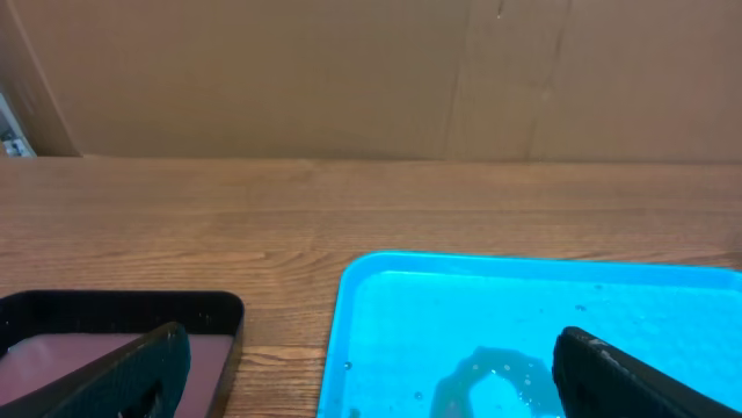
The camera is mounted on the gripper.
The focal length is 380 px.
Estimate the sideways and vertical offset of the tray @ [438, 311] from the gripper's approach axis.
Right: 5.8 centimetres and down: 15.1 centimetres.
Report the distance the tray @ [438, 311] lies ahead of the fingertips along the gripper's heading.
18.5 centimetres.
